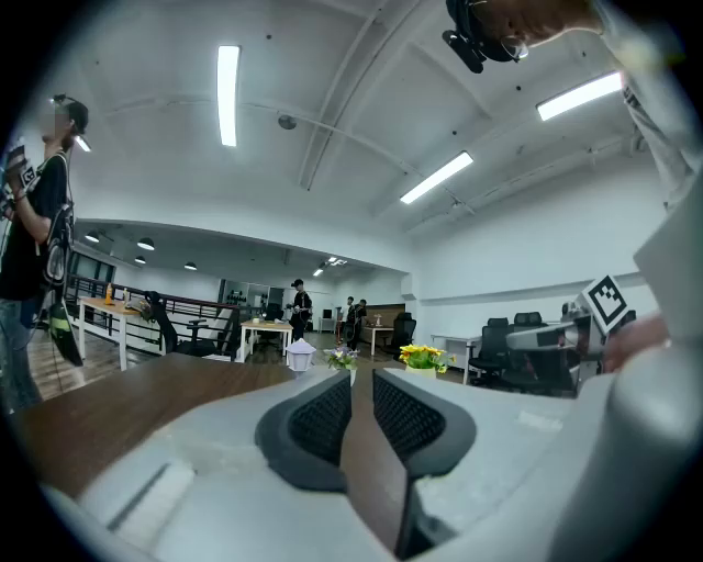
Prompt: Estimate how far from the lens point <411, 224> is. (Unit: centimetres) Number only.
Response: 357.4

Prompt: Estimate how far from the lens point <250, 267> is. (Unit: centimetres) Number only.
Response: 445.4

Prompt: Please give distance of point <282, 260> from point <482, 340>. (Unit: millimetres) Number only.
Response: 5325

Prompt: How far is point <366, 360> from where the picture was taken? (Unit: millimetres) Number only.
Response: 3336

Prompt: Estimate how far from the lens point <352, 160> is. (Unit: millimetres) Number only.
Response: 2295

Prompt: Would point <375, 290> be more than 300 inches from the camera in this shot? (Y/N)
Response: N

